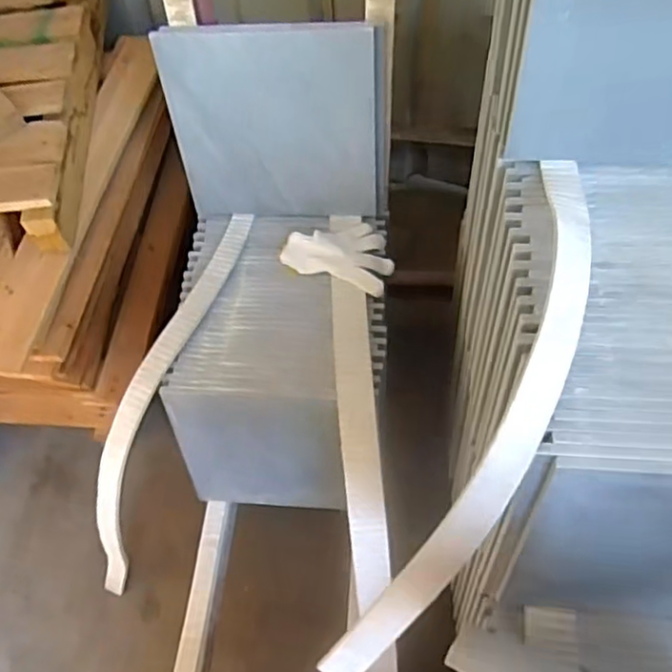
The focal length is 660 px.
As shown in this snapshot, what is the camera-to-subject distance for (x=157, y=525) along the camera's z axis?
1230mm

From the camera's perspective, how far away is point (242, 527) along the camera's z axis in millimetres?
1186

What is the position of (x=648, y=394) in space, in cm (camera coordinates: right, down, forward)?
(26.4, 4.9, 56.0)

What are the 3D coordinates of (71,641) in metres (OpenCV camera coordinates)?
(-0.480, 0.555, 1.173)

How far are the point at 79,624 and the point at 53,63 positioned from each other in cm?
100.4

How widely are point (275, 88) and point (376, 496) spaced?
58.4 cm

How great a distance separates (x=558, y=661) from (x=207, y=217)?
81.2cm

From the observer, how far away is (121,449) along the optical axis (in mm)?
941

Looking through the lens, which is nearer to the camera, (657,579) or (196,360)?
(657,579)

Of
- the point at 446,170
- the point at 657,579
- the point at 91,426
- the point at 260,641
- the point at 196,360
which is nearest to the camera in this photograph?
the point at 657,579

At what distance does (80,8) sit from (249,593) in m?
1.098

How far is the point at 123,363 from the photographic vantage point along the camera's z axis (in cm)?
124.8

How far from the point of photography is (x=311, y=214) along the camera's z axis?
1.088m

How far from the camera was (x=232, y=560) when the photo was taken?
117.2cm

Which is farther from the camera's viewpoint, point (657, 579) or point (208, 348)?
point (208, 348)

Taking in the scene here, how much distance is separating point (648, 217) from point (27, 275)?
840mm

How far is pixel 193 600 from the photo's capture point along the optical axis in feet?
3.496

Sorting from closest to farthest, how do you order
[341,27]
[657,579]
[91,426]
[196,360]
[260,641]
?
1. [657,579]
2. [341,27]
3. [196,360]
4. [260,641]
5. [91,426]

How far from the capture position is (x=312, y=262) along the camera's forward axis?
3.355 feet

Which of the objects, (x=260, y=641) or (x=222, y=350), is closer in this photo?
(x=222, y=350)

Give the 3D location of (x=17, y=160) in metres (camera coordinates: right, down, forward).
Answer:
(-0.475, -0.262, 0.973)

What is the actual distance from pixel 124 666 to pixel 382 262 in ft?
2.802

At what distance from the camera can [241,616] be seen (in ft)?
3.793
